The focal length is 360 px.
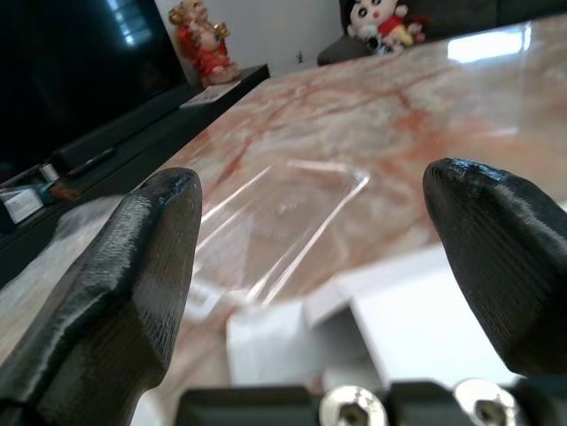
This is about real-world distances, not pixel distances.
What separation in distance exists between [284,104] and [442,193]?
0.588 meters

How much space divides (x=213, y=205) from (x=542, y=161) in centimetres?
30.2

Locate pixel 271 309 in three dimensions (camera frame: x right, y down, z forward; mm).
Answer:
(-6, 63, 227)

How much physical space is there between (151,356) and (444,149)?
0.348 meters

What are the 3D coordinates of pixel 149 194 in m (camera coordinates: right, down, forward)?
(-0.027, -0.003, 0.073)

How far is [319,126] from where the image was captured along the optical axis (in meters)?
0.498

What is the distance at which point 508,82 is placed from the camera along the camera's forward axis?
1.471ft

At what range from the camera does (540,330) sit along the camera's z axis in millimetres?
61

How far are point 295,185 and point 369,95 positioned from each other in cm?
27.2

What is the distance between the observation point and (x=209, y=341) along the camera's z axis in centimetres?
22.6

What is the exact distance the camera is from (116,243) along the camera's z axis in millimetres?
61

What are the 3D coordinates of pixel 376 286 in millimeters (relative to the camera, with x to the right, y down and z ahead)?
(49, 39, 182)

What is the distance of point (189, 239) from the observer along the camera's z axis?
0.088 meters

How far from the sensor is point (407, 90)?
0.525 meters

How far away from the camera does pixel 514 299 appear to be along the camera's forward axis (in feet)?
0.214

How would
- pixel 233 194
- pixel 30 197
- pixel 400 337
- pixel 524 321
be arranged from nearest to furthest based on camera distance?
pixel 524 321
pixel 400 337
pixel 233 194
pixel 30 197

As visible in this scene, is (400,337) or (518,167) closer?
(400,337)

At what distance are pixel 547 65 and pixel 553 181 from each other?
300 mm

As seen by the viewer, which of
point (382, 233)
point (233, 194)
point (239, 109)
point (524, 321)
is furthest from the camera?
point (239, 109)

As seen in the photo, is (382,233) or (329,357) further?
(382,233)

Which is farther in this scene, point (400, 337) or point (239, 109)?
point (239, 109)

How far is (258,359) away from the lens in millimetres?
200

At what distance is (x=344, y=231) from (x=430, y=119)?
22.2 cm
